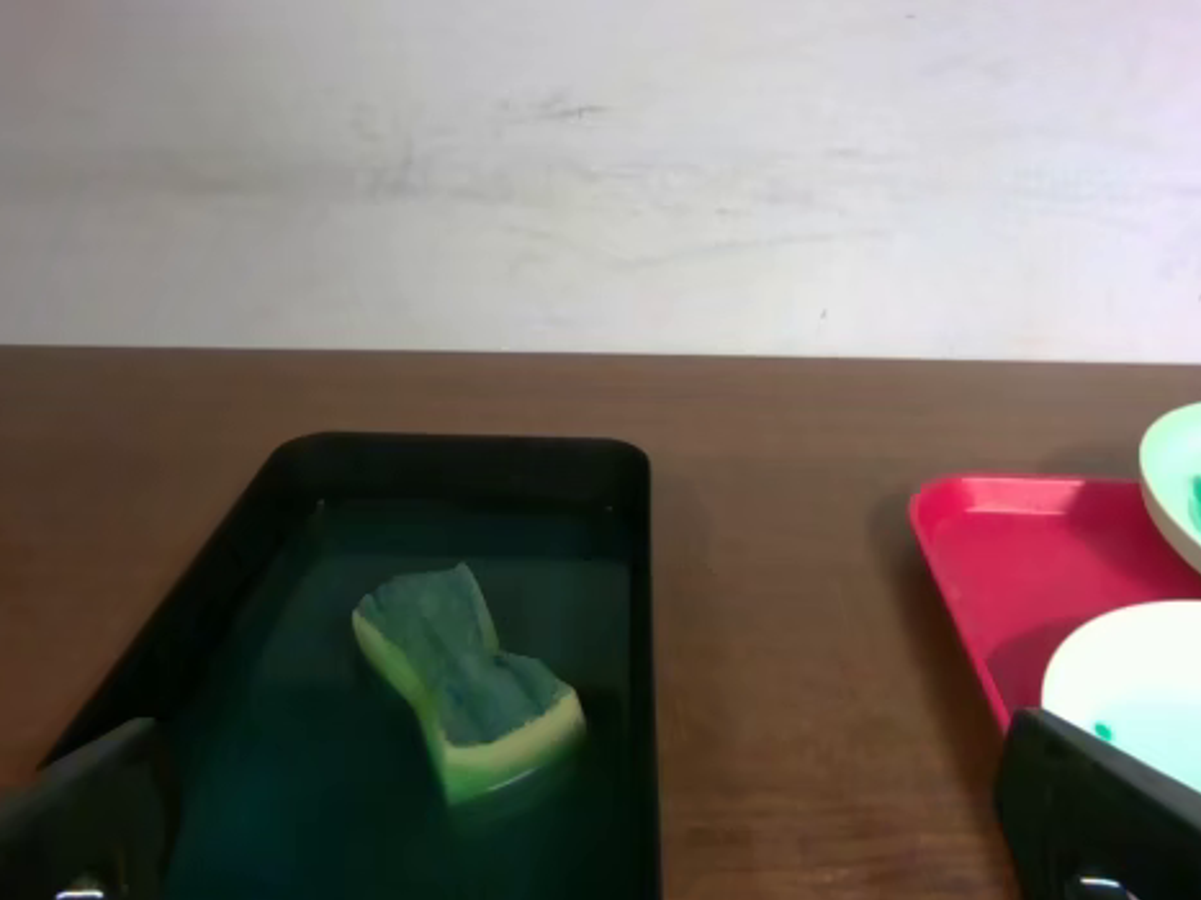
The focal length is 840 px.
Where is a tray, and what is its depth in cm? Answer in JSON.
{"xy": [320, 839], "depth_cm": 27.6}
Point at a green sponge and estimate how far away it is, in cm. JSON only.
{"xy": [502, 721], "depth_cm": 29.9}
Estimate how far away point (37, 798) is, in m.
0.07
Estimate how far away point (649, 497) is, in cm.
40.1
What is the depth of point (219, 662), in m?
0.35
